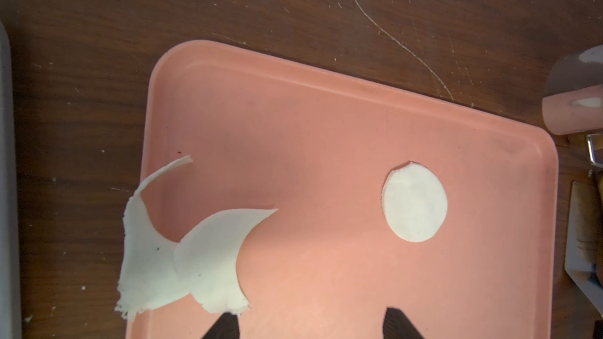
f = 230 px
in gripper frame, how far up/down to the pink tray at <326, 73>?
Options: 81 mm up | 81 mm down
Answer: 81 mm up
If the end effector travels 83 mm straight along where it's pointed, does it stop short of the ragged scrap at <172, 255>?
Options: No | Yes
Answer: No
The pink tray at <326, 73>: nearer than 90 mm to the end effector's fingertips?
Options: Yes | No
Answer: No
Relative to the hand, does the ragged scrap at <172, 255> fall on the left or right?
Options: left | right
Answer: left
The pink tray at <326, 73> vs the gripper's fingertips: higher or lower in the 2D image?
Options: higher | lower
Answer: higher
